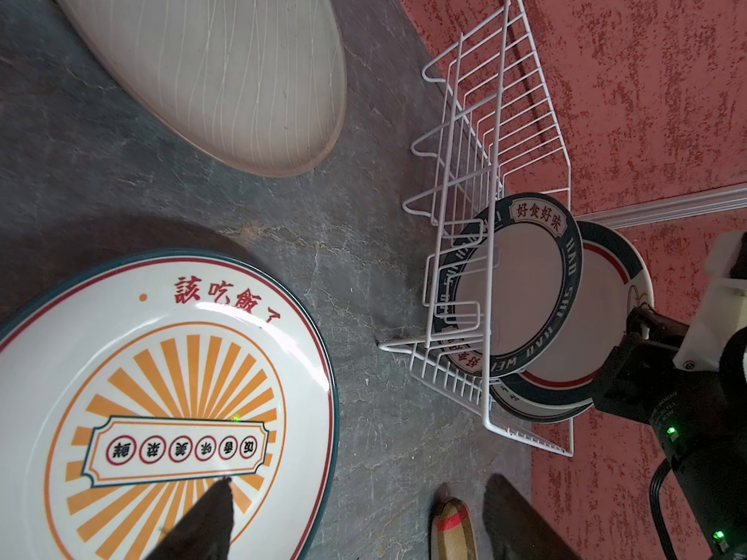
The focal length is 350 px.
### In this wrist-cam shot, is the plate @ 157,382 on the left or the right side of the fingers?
left

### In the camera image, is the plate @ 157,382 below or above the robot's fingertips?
above

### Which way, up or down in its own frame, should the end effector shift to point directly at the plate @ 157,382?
down

